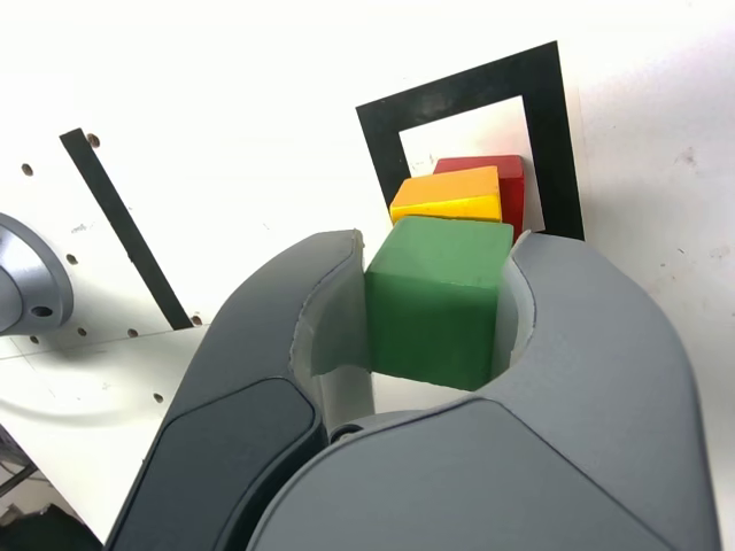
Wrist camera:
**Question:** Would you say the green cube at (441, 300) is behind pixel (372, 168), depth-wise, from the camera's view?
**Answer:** No.

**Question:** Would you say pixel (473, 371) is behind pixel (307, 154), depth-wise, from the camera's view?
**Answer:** No.

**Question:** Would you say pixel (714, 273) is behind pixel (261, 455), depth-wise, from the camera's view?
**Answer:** Yes.

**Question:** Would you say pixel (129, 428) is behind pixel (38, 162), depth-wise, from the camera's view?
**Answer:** Yes.

